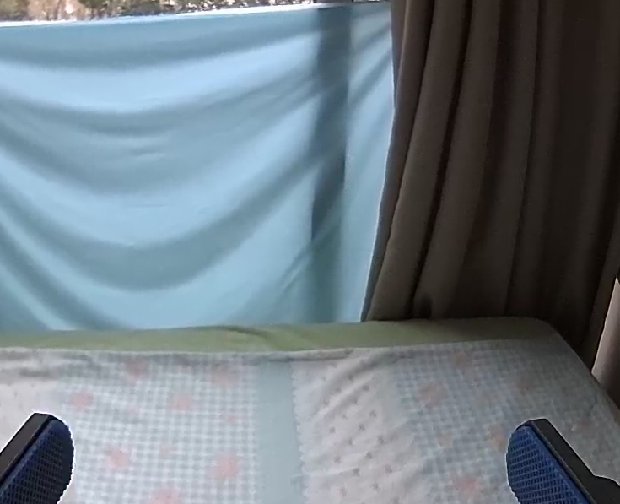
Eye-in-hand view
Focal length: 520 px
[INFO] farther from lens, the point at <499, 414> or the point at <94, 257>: the point at <94, 257>
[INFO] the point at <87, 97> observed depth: 40.4 inches
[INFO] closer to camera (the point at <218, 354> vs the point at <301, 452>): the point at <301, 452>
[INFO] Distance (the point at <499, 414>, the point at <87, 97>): 40.8 inches
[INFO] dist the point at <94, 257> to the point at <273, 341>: 20.1 inches
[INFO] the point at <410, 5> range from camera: 33.1 inches
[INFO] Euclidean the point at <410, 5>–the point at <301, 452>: 30.4 inches
